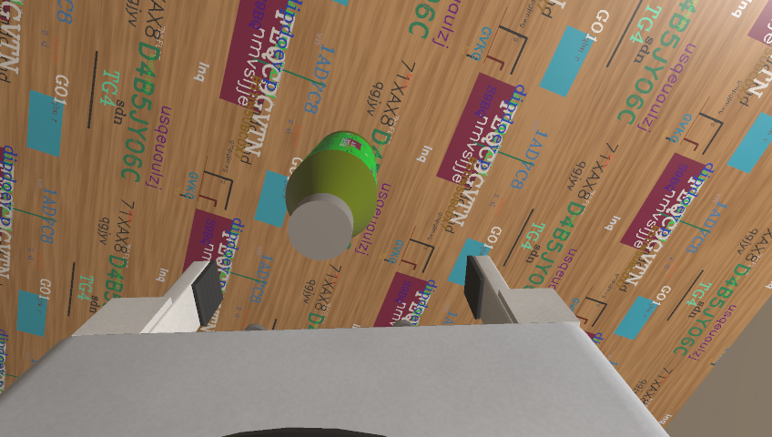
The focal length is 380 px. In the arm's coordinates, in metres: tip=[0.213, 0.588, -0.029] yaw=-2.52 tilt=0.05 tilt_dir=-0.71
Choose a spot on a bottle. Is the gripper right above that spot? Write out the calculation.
Bottle: pixel (329, 180)
Where the gripper would land: (350, 233)
Error right in the picture ~ -0.012 m
Error up in the picture ~ 0.019 m
Picture right, in the arm's axes = (cos(yaw), sin(yaw)) = (cos(-2.52), sin(-2.52)) = (-0.813, -0.582)
Picture up, in the arm's axes = (-sin(yaw), cos(yaw)) = (0.582, -0.813)
Move = error right * picture right + error up * picture up = -0.012 * (-0.813, -0.582) + 0.019 * (0.582, -0.813) = (0.021, -0.008) m
Target = tip + move = (0.213, 0.588) + (0.021, -0.008) = (0.234, 0.580) m
Length of the move = sqrt(0.021**2 + (-0.008)**2) = 0.022 m
Lined up (within 0.02 m)? 0.022 >= 0.02, so no
